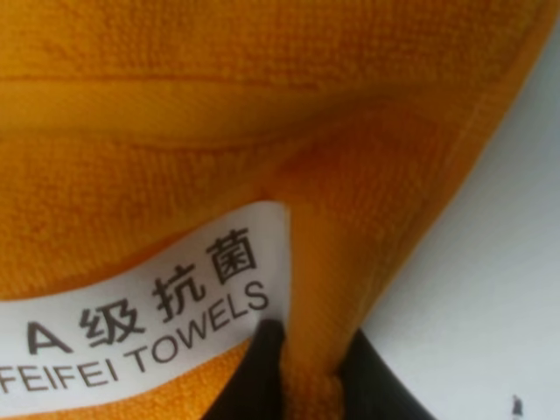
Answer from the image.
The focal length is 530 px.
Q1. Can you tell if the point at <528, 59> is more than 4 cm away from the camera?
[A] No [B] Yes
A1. B

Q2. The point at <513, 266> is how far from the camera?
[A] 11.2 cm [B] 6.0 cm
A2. A

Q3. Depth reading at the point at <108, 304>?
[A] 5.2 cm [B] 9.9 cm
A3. B

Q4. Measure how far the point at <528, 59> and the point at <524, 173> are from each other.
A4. 2.2 cm

